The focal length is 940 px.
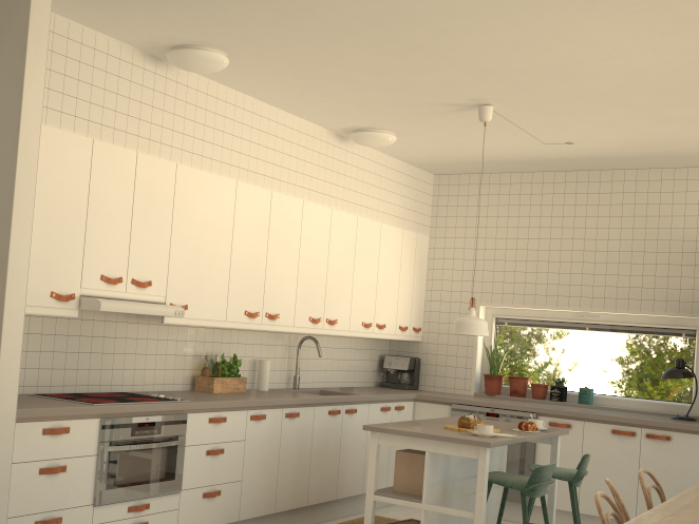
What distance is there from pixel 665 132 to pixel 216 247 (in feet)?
10.2

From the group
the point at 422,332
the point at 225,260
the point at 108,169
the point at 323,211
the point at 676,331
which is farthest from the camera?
the point at 422,332

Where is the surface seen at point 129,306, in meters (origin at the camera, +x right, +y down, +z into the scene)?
(-1.19, 0.24, 4.98)

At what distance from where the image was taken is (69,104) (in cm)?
479

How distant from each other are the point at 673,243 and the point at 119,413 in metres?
4.73

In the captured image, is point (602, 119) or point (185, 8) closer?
point (185, 8)

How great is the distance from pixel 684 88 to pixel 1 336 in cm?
387

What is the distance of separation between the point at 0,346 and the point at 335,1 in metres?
2.17

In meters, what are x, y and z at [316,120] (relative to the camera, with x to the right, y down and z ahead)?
(-0.24, -1.01, 6.76)

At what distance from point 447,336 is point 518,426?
99.7 inches

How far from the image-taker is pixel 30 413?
427 cm

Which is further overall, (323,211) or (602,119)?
(323,211)

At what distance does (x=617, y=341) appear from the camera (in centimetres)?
787

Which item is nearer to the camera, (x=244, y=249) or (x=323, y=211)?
(x=244, y=249)

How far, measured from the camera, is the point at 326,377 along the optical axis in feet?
25.4

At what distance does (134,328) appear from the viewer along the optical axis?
5720mm

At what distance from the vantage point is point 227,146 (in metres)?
5.97

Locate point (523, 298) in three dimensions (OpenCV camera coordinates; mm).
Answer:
(1481, 319, 8110)

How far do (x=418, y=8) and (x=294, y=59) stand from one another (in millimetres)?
1112

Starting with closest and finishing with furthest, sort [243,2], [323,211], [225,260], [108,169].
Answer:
[243,2] < [108,169] < [225,260] < [323,211]

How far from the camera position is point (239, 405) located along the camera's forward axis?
5.70 m

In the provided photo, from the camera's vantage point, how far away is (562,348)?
26.5 ft

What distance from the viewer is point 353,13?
4454 millimetres
